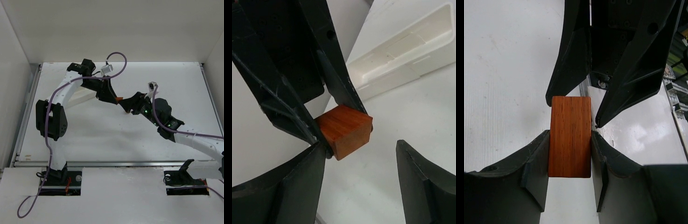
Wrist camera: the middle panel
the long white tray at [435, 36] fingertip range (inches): 15
